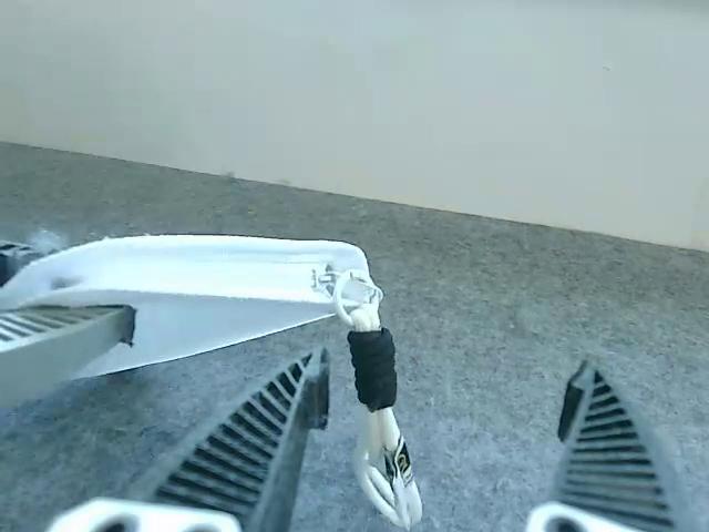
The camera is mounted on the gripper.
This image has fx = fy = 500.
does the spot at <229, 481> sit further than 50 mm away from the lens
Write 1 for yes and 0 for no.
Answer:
1
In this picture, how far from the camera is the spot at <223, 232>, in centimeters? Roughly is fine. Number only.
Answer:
47
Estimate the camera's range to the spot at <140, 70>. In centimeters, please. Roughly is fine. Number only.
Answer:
51
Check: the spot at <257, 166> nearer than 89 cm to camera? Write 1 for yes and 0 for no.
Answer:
1
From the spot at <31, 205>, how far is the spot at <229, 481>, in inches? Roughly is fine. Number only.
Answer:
20
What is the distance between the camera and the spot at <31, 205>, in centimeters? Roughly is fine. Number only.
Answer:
48
